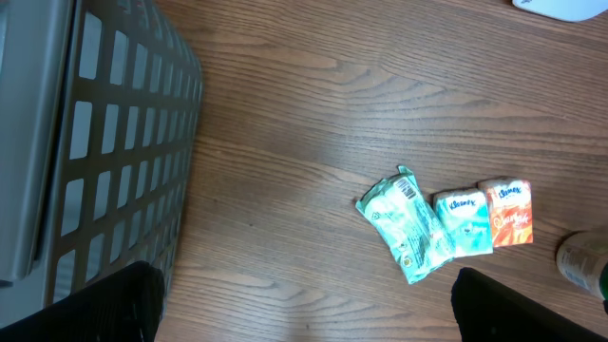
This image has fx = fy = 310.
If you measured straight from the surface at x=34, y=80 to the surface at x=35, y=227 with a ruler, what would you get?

0.047 m

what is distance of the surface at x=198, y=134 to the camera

0.371 m

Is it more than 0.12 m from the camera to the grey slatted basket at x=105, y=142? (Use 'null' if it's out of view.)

yep

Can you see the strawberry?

nope

